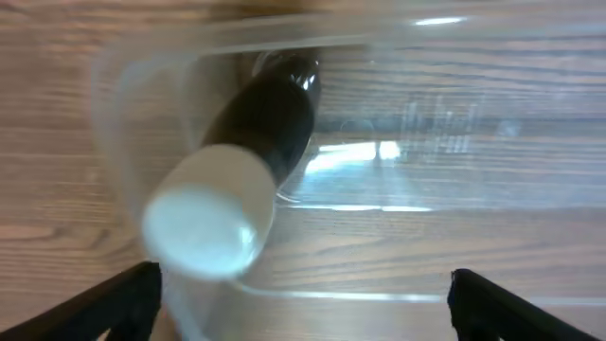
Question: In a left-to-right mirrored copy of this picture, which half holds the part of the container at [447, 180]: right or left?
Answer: left

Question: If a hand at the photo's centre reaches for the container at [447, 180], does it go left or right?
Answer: right

